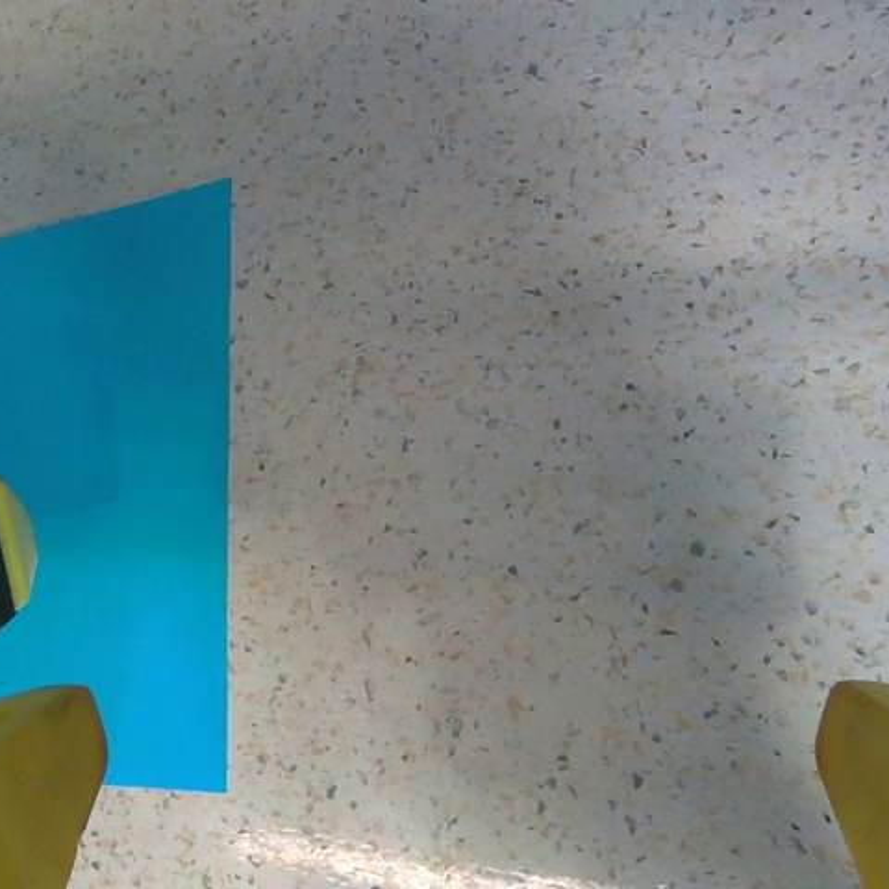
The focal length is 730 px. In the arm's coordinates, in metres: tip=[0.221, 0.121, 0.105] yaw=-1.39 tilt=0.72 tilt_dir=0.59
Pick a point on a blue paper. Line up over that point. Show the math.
Blue paper: at (50, 360)
Where the gripper would land: (584, 659)
Gap right in the picture ≈ -0.187 m
Gap up in the picture ≈ 0.099 m
Picture right, in the arm's axes = (cos(yaw), sin(yaw)) = (cos(-1.39), sin(-1.39)) = (0.180, -0.984)
Picture up, in the arm's axes = (-sin(yaw), cos(yaw)) = (0.984, 0.180)
Move = gap right * picture right + gap up * picture up = -0.187 * (0.180, -0.984) + 0.099 * (0.984, 0.180) = (0.064, 0.202) m
Target = tip + move = (0.221, 0.121) + (0.064, 0.202) = (0.285, 0.323) m
Distance to move = sqrt(0.064^2 + 0.202^2) = 0.212 m
Lined up before moving (within 0.02 m)? 0.212 >= 0.02, so no
